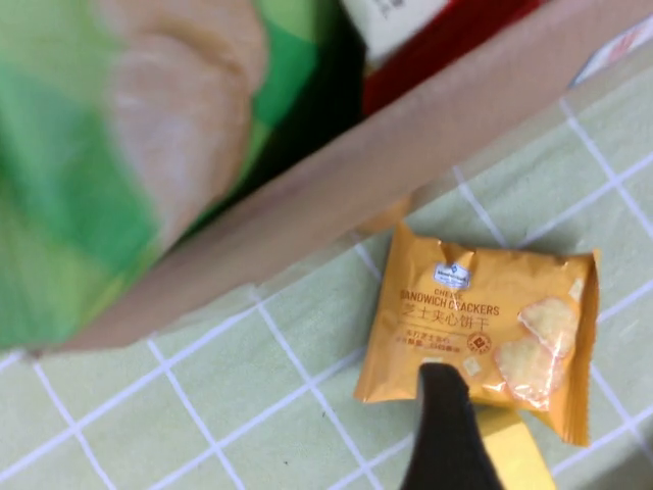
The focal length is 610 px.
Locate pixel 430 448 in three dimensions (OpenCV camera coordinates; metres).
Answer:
(0.014, 0.026, 0.081)

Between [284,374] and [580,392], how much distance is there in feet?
0.360

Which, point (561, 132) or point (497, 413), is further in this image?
point (561, 132)

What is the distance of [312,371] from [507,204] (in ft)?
0.331

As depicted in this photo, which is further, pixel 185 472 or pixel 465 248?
pixel 185 472

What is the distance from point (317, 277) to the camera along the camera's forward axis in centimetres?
24.8

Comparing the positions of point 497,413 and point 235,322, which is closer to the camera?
point 497,413

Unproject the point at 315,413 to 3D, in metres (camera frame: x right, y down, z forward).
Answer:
(-0.003, 0.064, 0.247)

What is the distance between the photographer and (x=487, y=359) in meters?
0.215

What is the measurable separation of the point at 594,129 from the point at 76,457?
0.245 m

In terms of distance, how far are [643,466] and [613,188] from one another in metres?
0.105

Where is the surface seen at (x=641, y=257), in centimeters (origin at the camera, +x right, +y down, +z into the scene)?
(12.1, 0.2, 23.5)

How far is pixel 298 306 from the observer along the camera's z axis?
24.9cm

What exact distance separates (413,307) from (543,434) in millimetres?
73

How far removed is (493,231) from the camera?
0.241m

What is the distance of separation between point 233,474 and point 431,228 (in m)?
0.126

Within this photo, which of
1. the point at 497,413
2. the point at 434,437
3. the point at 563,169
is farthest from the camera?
the point at 563,169

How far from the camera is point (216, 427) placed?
251 millimetres

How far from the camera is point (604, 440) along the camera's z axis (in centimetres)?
23.5

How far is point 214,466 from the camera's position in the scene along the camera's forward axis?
0.820ft

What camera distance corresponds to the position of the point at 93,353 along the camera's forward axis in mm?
258

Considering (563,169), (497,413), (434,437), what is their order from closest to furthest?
(434,437), (497,413), (563,169)

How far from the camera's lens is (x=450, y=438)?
84 mm
